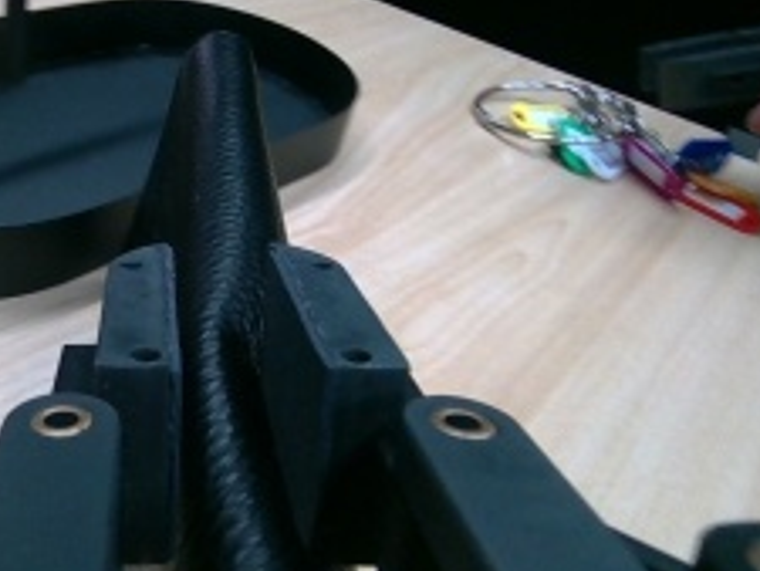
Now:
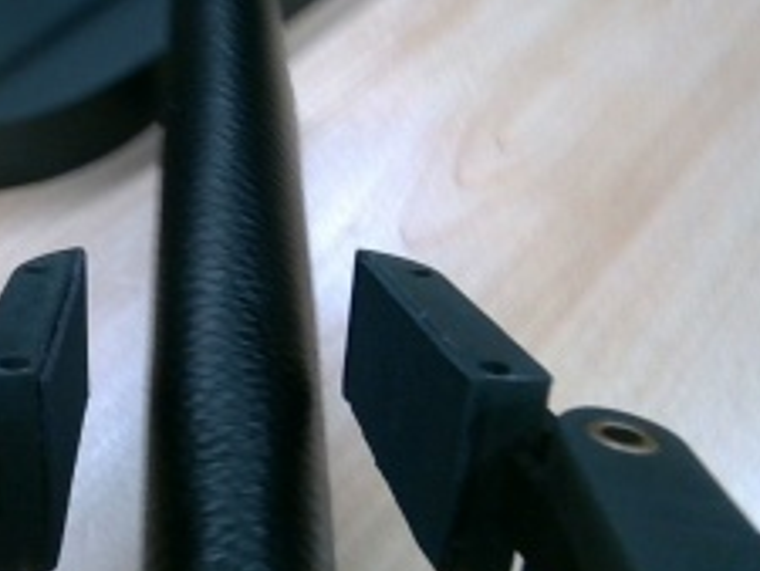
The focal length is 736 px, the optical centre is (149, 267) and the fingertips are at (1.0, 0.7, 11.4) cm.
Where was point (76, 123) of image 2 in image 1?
[26, 251]
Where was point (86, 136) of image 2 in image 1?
[28, 268]
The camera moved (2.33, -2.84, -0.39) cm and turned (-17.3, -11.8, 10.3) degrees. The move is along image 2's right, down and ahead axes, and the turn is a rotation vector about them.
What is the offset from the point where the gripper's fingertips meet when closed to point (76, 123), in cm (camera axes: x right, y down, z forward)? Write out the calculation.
Same point in image 1: (26, 251)
Lens distortion: small
Without the rotation = (26, 251) rotated by (17.3, 11.8, -10.3) degrees = (155, 32)
Shift in y = 32 - 123 = -91 px
Pixels from centre = 32 - 267 = -235 px
Depth = (focal length * move down - pixels from centre * move ahead) / shift = (736 * (-2.84) - (-235) * (-0.39)) / (-91) = (-2090.24 - 91.65) / (-91) = -2181.89 / (-91) = 24.0 cm
Right of the camera = (x - centre x) * depth / focal length = (76 - 149) * 24.0 / 736 = -2.4 cm
Down from the camera = (y - centre y) * depth / focal length = (123 - 267) * 24.0 / 736 = -4.7 cm
Offset = (right, down, depth) - fingertips = (-2.4, -4.7, 24.0) - (1.0, 0.7, 11.4) = (-3.4, -5.4, 12.6) cm
Between the fingers? no
